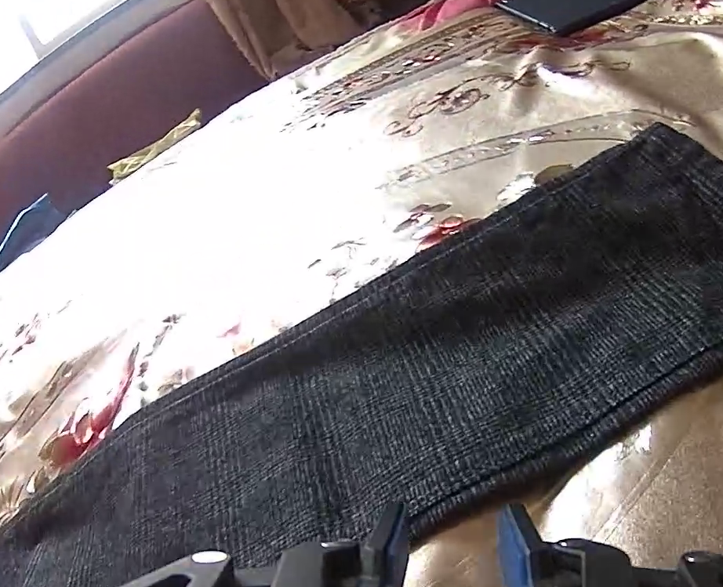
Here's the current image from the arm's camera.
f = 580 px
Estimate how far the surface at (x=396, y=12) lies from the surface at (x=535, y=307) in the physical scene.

162.7 cm

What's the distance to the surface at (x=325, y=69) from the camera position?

89.1 cm

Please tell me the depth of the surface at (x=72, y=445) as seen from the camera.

36.5 cm

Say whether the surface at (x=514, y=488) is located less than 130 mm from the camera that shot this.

no

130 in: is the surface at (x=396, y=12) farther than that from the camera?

no

